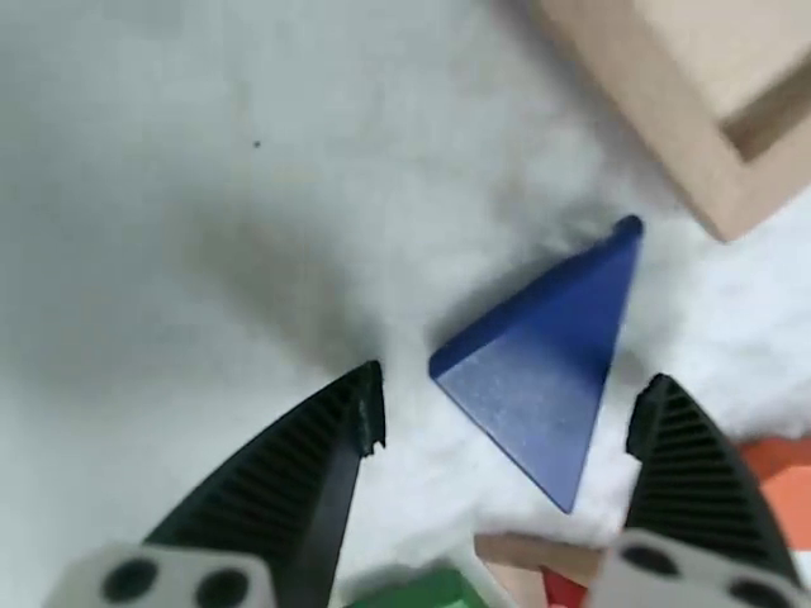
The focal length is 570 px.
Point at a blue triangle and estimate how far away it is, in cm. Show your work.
Position in the image: (544, 369)
Edge pixels: (465, 328), (609, 367)
Span in pixels = √((609 − 465)² + (367 − 328)²) = 149 px
Physical span ≈ 3.3 cm
Depth = focal length × physical span / span in pixels = 570 × 3.3 / 149 = 12.6 cm
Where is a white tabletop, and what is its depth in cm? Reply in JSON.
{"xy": [190, 190], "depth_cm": 11.8}
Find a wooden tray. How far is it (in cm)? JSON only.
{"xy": [658, 90], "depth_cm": 10.4}
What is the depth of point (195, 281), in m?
0.125
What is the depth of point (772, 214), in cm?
11.2
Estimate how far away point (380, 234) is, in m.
0.121
